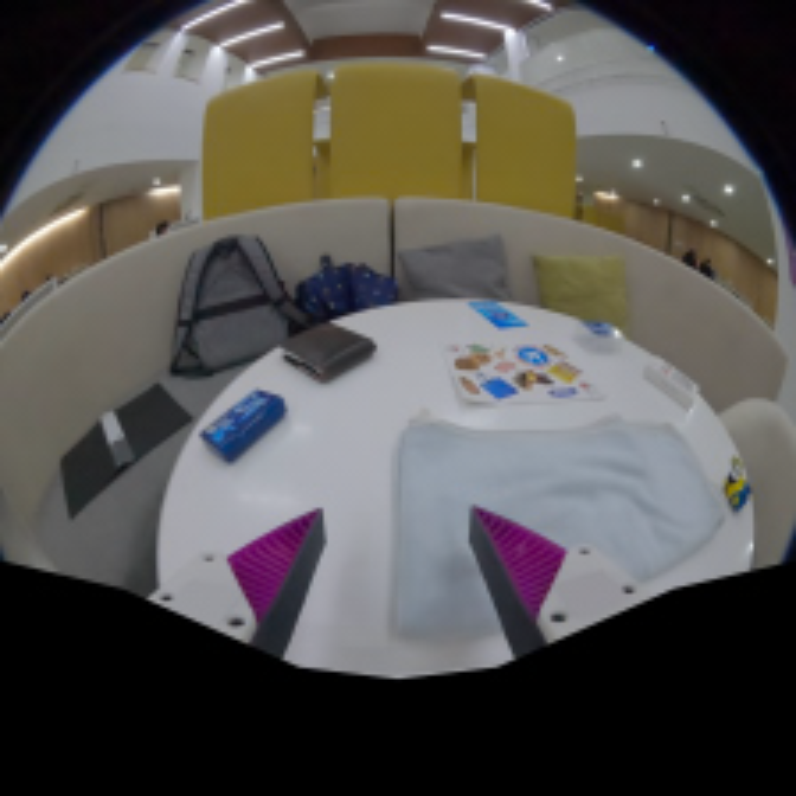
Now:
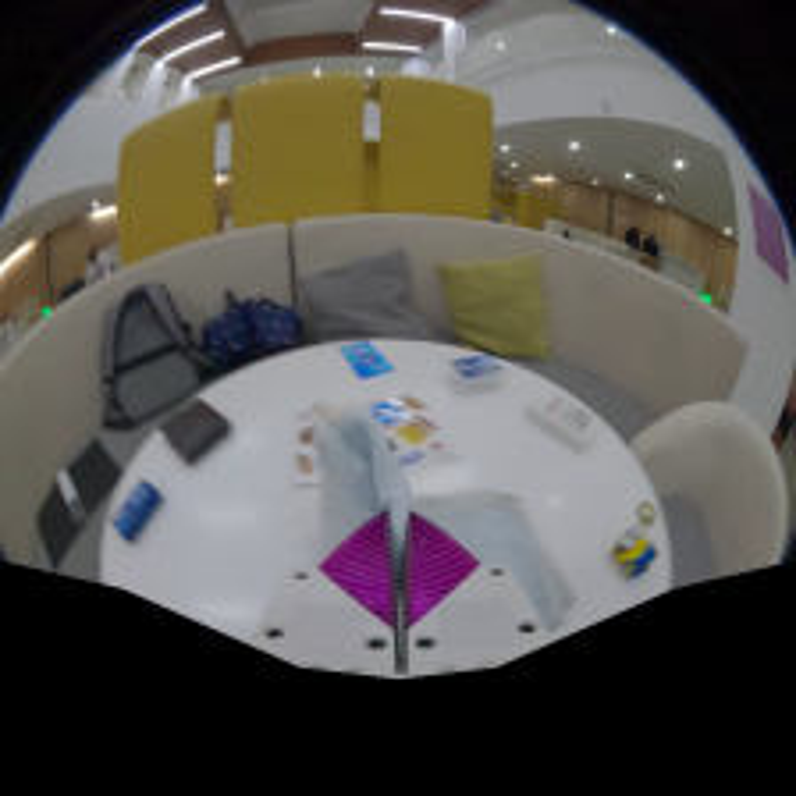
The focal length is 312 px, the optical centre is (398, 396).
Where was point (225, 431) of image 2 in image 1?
[369, 352]
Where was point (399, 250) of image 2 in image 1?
[498, 237]
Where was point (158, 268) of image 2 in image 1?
[251, 223]
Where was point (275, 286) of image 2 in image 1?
[373, 256]
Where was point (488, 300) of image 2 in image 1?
[579, 293]
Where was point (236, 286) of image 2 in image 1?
[333, 251]
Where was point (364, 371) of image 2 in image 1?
[499, 323]
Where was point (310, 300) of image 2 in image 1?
[410, 273]
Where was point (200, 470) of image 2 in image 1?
[336, 387]
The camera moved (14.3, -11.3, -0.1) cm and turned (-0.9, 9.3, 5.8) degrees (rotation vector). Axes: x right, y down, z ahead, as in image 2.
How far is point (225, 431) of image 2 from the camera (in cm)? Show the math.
Match in image 1: (369, 352)
Lens distortion: too large to triangulate
Estimated depth ~ 41.3 cm
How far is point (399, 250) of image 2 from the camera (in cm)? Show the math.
Match in image 1: (498, 237)
Lens distortion: too large to triangulate
Estimated depth ~ 110.8 cm
